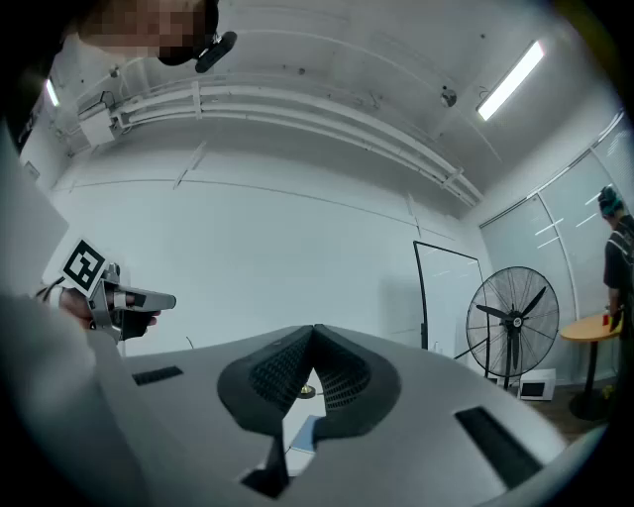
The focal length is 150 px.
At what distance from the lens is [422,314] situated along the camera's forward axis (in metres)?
1.17

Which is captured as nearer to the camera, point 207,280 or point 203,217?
point 207,280

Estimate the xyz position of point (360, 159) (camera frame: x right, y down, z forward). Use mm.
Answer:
(611, -1297, 1872)

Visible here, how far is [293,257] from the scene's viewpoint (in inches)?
42.47

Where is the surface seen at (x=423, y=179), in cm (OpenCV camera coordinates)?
(190.4, -128.8, 218.6)

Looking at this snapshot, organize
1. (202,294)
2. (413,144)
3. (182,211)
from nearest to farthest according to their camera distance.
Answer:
(202,294) < (182,211) < (413,144)

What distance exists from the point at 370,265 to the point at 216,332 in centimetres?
123.4

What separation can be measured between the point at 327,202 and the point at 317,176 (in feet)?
1.17

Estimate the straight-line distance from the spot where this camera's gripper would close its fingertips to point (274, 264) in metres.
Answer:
0.96

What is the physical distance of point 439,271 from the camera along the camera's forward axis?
100.0cm

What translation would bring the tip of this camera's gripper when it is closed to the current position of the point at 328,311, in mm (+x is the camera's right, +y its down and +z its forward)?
(88, 360, 884)

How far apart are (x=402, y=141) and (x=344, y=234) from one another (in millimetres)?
1250

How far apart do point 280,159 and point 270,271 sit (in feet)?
4.05

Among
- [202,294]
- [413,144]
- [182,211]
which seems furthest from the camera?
[413,144]

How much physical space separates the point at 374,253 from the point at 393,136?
126.0cm

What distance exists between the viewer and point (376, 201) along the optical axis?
5.205 feet

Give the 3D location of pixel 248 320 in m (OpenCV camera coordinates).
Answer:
(-0.427, 0.428, 0.838)

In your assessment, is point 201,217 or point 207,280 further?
point 201,217

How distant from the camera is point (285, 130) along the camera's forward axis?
1750 mm

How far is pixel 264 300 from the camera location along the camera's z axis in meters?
0.91

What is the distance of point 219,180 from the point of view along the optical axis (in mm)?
1159

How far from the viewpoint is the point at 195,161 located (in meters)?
1.18

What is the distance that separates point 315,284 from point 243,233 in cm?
65.6

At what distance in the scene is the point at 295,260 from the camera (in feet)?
3.52

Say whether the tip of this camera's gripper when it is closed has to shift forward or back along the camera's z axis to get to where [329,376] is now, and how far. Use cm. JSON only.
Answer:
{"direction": "back", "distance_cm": 2.1}

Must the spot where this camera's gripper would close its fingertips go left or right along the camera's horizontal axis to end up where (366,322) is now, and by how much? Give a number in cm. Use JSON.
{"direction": "right", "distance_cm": 37.4}
